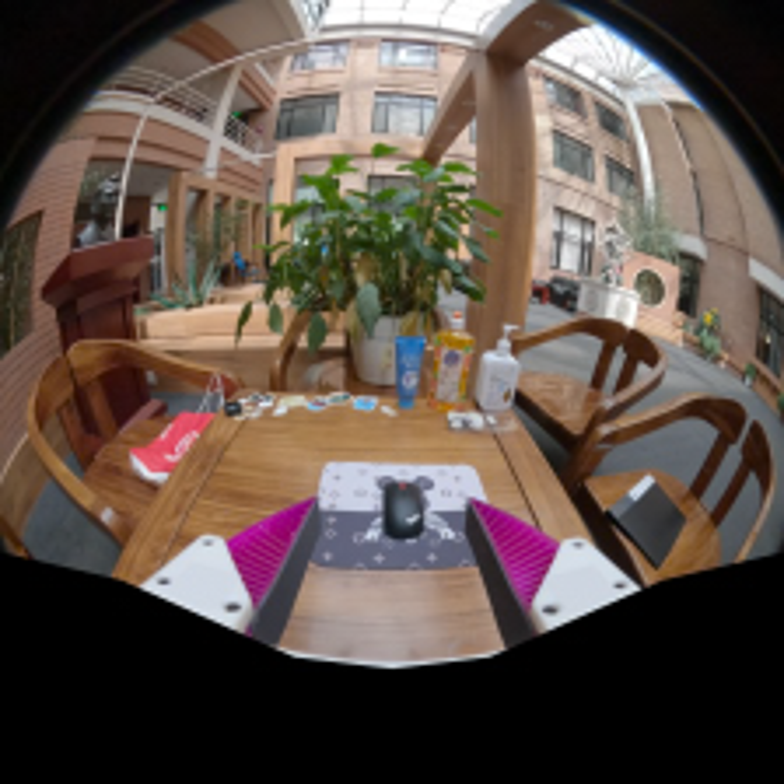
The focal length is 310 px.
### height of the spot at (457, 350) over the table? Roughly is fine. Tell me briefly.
Relative to the table, the height of the spot at (457, 350) is 15 cm.

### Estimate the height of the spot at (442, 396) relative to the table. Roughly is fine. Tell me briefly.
The spot at (442, 396) is 4 cm above the table.

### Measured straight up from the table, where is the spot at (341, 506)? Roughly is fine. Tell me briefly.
Relative to the table, the height of the spot at (341, 506) is 0 cm.

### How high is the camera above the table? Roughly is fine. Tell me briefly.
The camera is 33 cm above the table.

